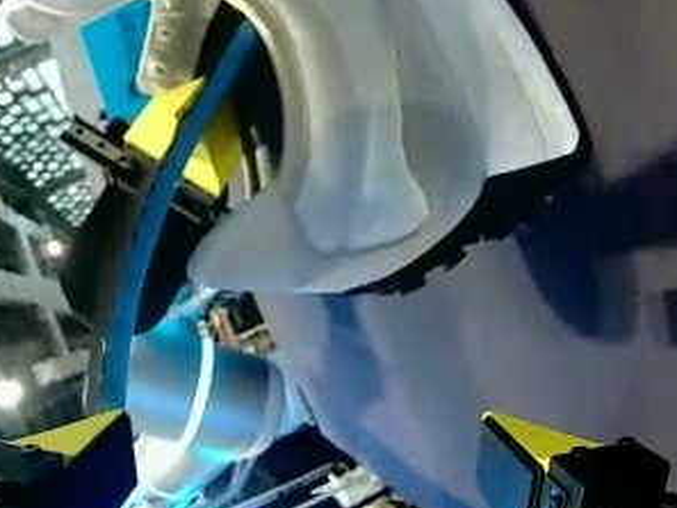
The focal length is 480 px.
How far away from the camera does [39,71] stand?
5.532 metres

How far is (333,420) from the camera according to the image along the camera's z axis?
2.413 ft

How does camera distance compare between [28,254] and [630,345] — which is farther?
[28,254]

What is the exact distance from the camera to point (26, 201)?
272.67 inches

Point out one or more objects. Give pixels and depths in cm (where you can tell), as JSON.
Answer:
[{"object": "shoe", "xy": [345, 28], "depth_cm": 11.9}, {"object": "insole", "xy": [144, 258]}]

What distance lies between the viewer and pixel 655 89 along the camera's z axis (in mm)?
105

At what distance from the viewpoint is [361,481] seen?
139.94 inches

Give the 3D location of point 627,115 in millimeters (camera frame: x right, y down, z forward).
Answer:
(85, -40, 117)

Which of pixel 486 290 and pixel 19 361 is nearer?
pixel 486 290

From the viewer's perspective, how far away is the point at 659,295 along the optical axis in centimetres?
12.9

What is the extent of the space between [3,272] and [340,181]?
762.7 centimetres

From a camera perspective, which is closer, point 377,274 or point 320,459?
point 377,274

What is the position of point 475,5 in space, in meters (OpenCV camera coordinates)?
(0.043, -0.076, 0.130)

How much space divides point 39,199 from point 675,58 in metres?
8.685

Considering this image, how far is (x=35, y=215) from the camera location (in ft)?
23.059

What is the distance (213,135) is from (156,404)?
0.804 ft

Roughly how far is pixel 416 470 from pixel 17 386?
23.439ft

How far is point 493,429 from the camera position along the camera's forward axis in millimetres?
106
